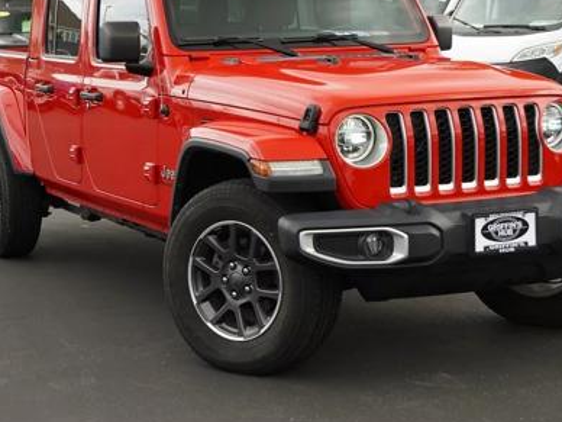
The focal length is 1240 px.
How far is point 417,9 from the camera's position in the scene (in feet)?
22.7

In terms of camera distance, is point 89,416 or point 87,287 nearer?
point 89,416

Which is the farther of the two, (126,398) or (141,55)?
(141,55)

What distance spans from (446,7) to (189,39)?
13222 millimetres

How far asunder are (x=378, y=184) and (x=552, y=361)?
1269 mm

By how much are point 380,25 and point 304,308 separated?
2170 mm

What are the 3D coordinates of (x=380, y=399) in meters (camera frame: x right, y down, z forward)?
(0.41, 0.78, 5.16)

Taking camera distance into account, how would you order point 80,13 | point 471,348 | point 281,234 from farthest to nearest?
point 80,13 → point 471,348 → point 281,234

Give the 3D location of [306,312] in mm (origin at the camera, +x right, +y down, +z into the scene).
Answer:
(105, 418, 5116)

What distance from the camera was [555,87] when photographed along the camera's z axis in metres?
5.58

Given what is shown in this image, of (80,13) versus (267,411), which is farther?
(80,13)

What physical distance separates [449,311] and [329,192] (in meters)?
1.71

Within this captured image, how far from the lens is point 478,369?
5569mm

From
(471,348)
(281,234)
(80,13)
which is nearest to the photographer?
(281,234)

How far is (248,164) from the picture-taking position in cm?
506

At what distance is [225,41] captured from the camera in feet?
20.5

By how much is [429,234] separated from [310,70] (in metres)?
1.19

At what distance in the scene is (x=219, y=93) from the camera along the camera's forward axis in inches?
223

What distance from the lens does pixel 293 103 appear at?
5248 mm

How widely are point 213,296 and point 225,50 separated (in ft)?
4.41

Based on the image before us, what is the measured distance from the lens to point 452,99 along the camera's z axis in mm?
5274

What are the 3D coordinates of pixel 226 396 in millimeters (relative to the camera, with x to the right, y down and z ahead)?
(-228, 778, 5210)

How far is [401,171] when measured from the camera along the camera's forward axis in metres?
5.17
